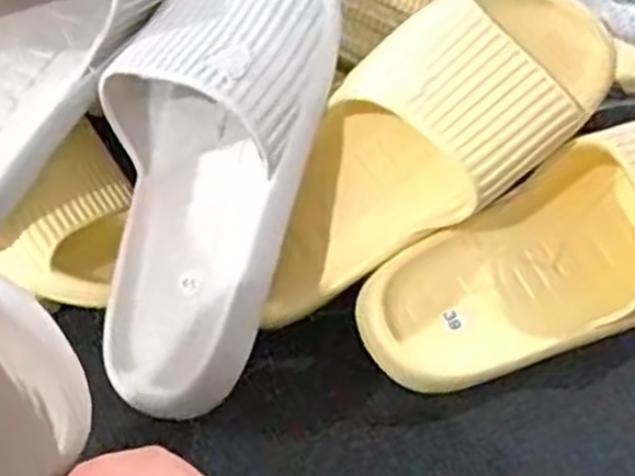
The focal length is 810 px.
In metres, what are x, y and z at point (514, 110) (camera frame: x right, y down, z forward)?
(0.097, -0.065, 0.427)

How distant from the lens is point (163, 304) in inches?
17.06

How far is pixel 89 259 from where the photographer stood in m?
0.495

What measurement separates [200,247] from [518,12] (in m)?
0.213

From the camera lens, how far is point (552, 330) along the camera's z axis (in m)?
0.463

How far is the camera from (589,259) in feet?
1.620

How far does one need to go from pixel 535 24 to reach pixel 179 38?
19.2 centimetres

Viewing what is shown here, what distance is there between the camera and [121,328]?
1.426ft

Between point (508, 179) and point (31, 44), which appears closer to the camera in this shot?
point (508, 179)

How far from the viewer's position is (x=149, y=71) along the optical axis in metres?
0.420

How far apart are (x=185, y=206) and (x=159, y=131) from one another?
0.055 meters

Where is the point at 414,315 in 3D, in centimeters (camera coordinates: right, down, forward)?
(5.0, 4.1, 44.6)

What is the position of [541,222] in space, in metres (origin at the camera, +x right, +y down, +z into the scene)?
(0.125, -0.009, 0.488)

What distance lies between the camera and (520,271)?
477 mm

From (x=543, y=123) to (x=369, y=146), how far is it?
0.090 meters

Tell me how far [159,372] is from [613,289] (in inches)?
10.22

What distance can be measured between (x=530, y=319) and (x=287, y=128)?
16.9cm

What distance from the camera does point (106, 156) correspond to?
0.520m

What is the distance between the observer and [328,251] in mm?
462
